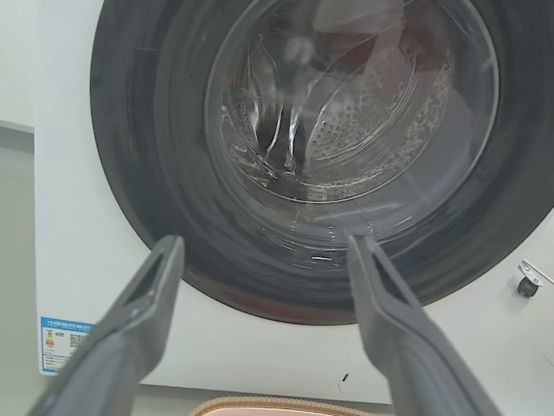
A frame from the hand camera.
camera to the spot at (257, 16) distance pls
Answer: 14.7 inches
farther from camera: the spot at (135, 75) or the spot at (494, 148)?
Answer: The spot at (494, 148)
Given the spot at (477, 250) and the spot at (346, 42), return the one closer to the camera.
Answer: The spot at (346, 42)
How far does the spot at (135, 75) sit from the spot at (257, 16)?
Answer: 4.7 inches
